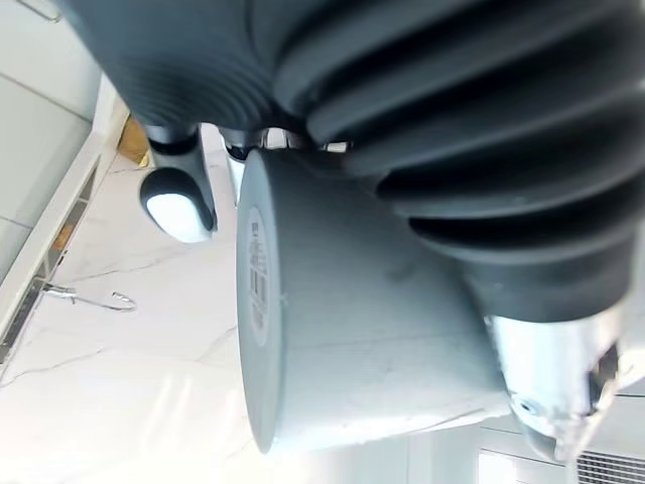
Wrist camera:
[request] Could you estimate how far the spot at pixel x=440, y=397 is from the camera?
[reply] 8.0 centimeters
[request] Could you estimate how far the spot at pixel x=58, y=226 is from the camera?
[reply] 83.0 centimeters
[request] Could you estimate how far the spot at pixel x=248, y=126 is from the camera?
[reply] 8.3 centimeters
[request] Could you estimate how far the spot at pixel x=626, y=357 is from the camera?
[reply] 7.8 centimeters
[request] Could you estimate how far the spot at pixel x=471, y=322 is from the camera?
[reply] 8.0 centimeters
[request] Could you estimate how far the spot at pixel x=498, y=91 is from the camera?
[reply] 4.6 centimeters
